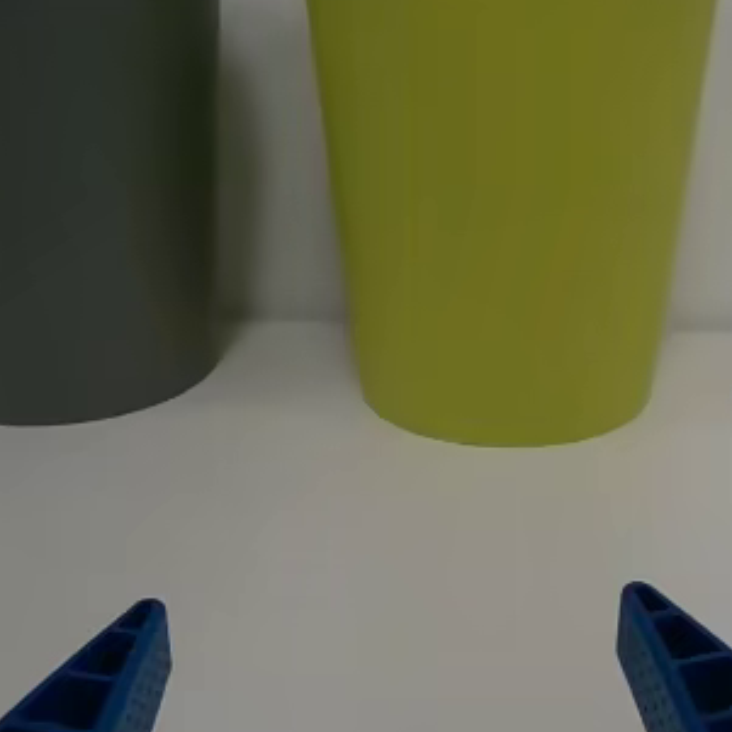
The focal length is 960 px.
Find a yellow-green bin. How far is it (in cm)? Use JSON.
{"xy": [509, 164], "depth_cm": 40.8}
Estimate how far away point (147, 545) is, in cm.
38.8
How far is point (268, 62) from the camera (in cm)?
58.8
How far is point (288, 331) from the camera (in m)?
0.627
